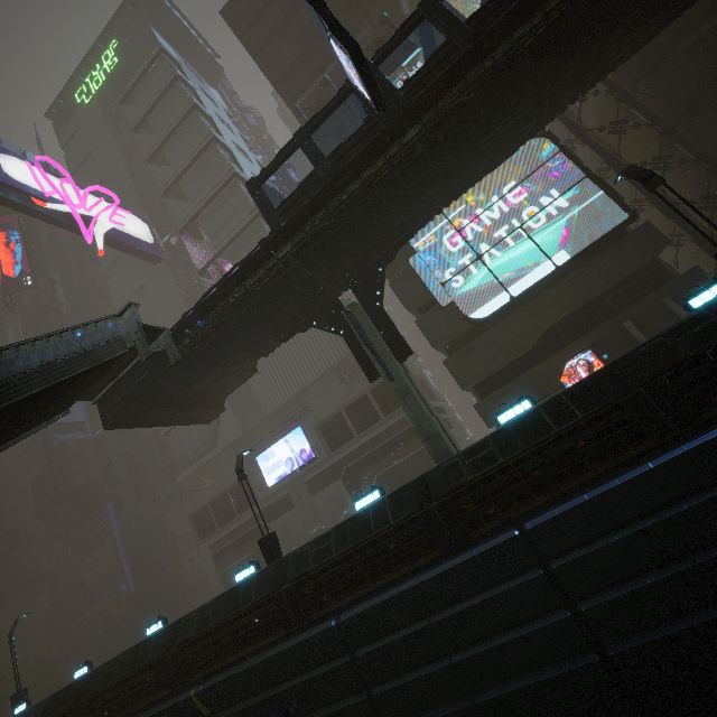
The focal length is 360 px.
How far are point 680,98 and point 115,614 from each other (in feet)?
187

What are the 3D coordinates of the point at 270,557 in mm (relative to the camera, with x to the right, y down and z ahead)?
(-3588, 8112, 14625)

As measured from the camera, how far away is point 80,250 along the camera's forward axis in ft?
169

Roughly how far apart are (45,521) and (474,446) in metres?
46.8

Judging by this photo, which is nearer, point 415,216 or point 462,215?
point 415,216

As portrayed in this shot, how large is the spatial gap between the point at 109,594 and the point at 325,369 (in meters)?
30.6

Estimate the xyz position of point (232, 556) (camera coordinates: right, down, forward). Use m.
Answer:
(-10.72, 16.82, 30.50)

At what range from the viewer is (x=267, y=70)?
29.5 meters

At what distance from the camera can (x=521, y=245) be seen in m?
19.4

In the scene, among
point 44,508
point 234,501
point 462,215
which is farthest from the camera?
point 44,508

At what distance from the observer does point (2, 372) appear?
9.95 metres

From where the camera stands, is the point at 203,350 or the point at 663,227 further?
the point at 663,227

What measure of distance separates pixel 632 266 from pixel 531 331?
17.7 ft

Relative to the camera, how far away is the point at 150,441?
4050 cm

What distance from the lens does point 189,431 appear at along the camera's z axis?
1384 inches

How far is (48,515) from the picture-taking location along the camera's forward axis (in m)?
36.8

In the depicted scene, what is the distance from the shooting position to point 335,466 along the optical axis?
1088 inches

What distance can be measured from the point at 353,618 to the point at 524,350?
589 inches

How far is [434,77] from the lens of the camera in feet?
39.1

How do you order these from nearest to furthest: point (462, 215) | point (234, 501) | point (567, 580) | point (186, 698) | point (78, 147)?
point (567, 580)
point (186, 698)
point (462, 215)
point (234, 501)
point (78, 147)

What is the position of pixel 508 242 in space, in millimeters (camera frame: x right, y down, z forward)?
(8233, -6383, 19734)

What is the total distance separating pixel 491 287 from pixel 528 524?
1402cm

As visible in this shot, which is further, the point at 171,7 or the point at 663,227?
the point at 171,7
